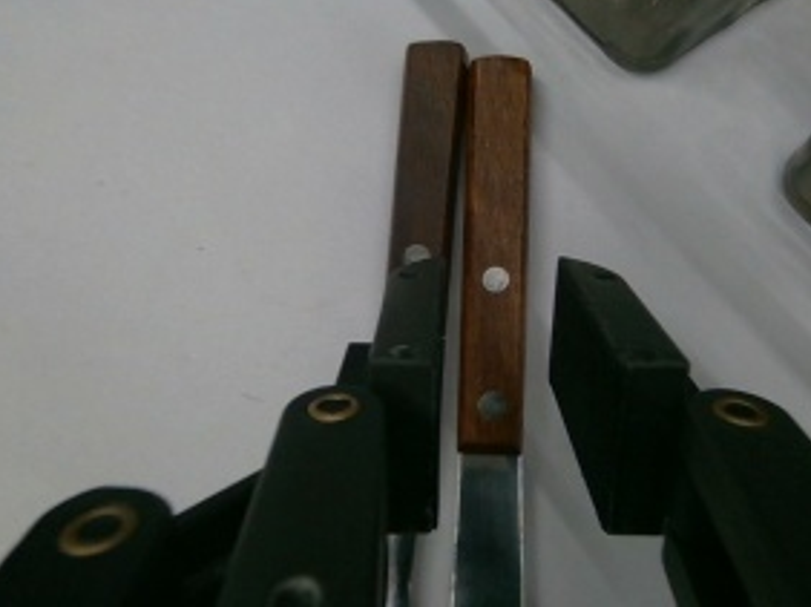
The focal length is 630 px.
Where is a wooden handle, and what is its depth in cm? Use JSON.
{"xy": [498, 79], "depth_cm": 15.5}
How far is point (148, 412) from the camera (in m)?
0.141
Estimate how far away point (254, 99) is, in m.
0.170
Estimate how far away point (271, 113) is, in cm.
16.8
